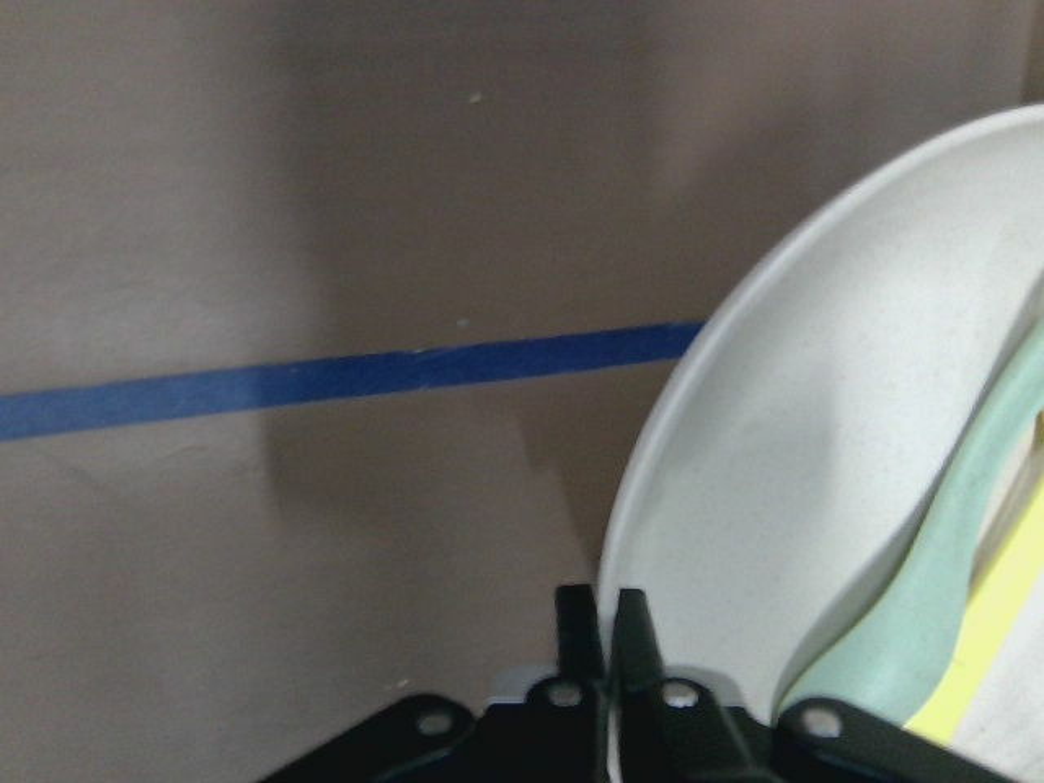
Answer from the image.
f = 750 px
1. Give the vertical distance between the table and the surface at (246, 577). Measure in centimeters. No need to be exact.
0 centimeters
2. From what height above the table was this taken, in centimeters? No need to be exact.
20 centimeters
